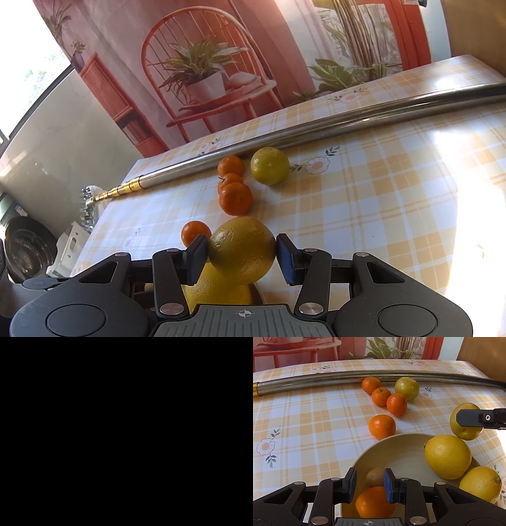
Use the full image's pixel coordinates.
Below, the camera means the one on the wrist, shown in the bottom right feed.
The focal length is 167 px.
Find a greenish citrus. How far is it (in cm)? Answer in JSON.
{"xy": [406, 387], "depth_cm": 29.5}
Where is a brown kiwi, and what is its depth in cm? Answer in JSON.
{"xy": [374, 477], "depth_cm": 17.2}
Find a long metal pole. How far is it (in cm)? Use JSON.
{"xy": [349, 379], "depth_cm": 31.9}
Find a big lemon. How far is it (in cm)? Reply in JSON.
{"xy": [448, 456], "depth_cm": 17.0}
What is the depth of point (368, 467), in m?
0.187
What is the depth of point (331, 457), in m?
0.214
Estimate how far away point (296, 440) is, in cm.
22.6
